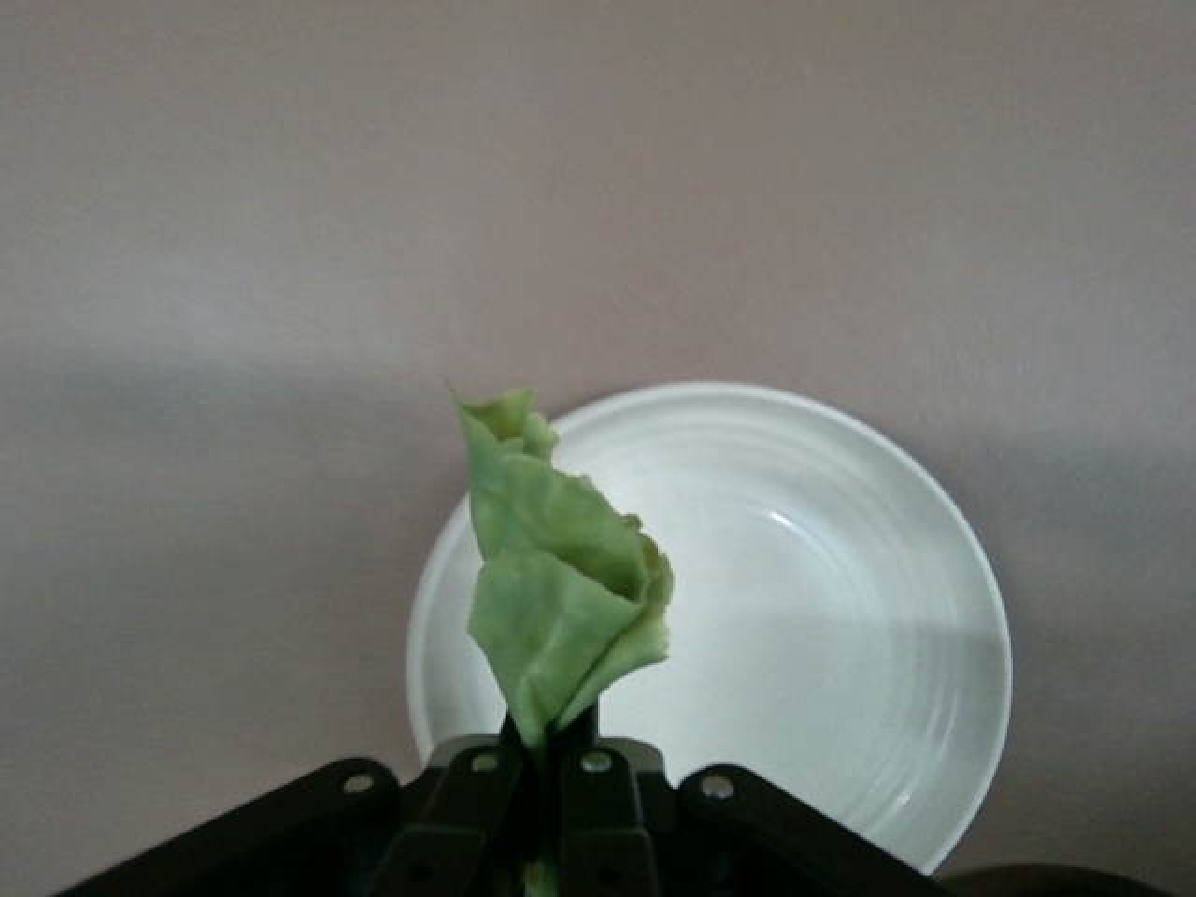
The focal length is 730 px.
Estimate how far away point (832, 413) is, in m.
0.23
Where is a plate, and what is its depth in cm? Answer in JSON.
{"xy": [841, 664], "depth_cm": 25.6}
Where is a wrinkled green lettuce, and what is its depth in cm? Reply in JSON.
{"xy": [574, 587], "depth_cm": 13.3}
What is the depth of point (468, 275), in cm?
25.8
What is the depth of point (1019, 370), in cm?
25.0
